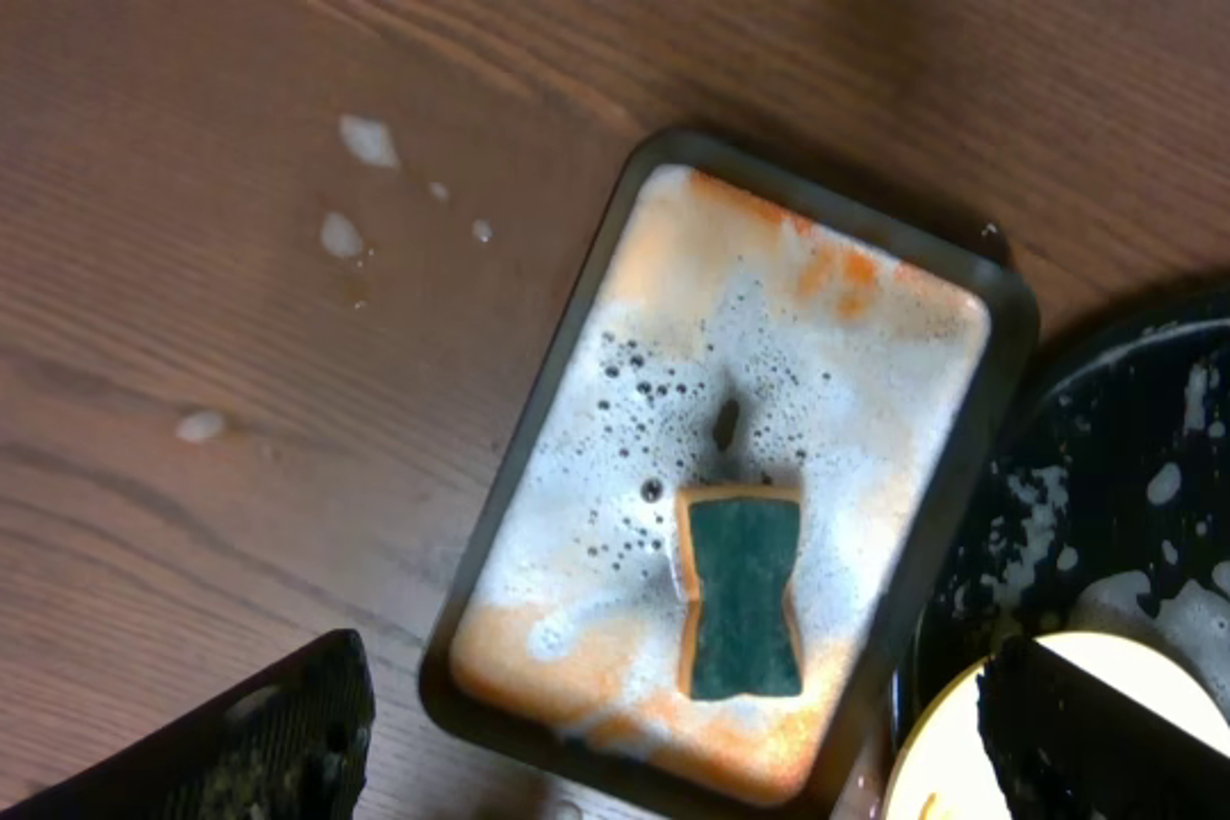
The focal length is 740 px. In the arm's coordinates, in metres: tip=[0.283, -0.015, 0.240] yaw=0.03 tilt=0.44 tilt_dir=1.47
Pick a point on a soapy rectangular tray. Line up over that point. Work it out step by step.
Soapy rectangular tray: at (634, 782)
Going straight down, the gripper lands at: (641, 474)
Gap right in the image ≈ -0.002 m
Gap up in the image ≈ -0.142 m
Image right, in the arm's axes = (cos(yaw), sin(yaw)) = (cos(0.03), sin(0.03)) = (1.000, 0.030)
Image up, in the arm's axes = (-sin(yaw), cos(yaw)) = (-0.030, 1.000)
Move = gap right · image right + gap up · image up = -0.002 · (1.000, 0.030) + (-0.142) · (-0.030, 1.000) = (0.002, -0.142) m
Goal = tip + move = (0.283, -0.015) + (0.002, -0.142) = (0.285, -0.157) m
Length of the move = √(0.002² + (-0.142)²) = 0.142 m
Lined up before the move (within 0.02 m)? 0.142 ≥ 0.02, so no
